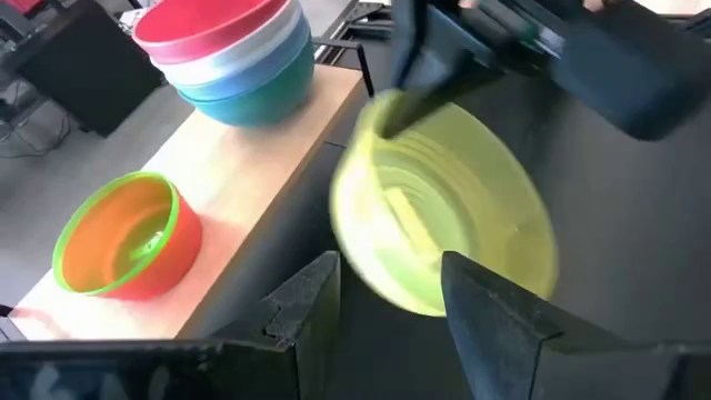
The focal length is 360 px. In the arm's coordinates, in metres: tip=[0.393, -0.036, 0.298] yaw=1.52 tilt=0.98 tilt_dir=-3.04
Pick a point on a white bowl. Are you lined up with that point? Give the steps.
White bowl: pixel (220, 65)
Going straight down, the gripper lands at: (439, 396)
Error right in the picture ≈ -0.139 m
Error up in the picture ≈ 0.218 m
Picture right, in the arm's axes = (cos(yaw), sin(yaw)) = (cos(1.52), sin(1.52)) = (0.051, 0.999)
Picture up, in the arm's axes = (-sin(yaw), cos(yaw)) = (-0.999, 0.051)
Move = error right * picture right + error up * picture up = -0.139 * (0.051, 0.999) + 0.218 * (-0.999, 0.051) = (-0.225, -0.128) m
Goal = tip + move = (0.393, -0.036) + (-0.225, -0.128) = (0.168, -0.164) m
Distance to move = sqrt((-0.225)^2 + (-0.128)^2) = 0.259 m
Lined up (within 0.02 m)? 0.259 >= 0.02, so no
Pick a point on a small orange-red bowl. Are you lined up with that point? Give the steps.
Small orange-red bowl: pixel (127, 249)
Going straight down, the gripper lands at: (439, 396)
Error right in the picture ≈ -0.270 m
Error up in the picture ≈ 0.111 m
Picture right, in the arm's axes = (cos(yaw), sin(yaw)) = (cos(1.52), sin(1.52)) = (0.051, 0.999)
Picture up, in the arm's axes = (-sin(yaw), cos(yaw)) = (-0.999, 0.051)
Move = error right * picture right + error up * picture up = -0.270 * (0.051, 0.999) + 0.111 * (-0.999, 0.051) = (-0.125, -0.264) m
Goal = tip + move = (0.393, -0.036) + (-0.125, -0.264) = (0.268, -0.300) m
Distance to move = sqrt((-0.125)^2 + (-0.264)^2) = 0.292 m
Lined up (within 0.02 m)? 0.292 >= 0.02, so no
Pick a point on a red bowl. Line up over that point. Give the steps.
Red bowl: pixel (196, 17)
Going straight down, the gripper lands at: (439, 396)
Error right in the picture ≈ -0.200 m
Error up in the picture ≈ 0.331 m
Picture right, in the arm's axes = (cos(yaw), sin(yaw)) = (cos(1.52), sin(1.52)) = (0.051, 0.999)
Picture up, in the arm's axes = (-sin(yaw), cos(yaw)) = (-0.999, 0.051)
Move = error right * picture right + error up * picture up = -0.200 * (0.051, 0.999) + 0.331 * (-0.999, 0.051) = (-0.341, -0.183) m
Goal = tip + move = (0.393, -0.036) + (-0.341, -0.183) = (0.052, -0.219) m
Distance to move = sqrt((-0.341)^2 + (-0.183)^2) = 0.387 m
Lined up before moving (within 0.02 m)? 0.387 >= 0.02, so no
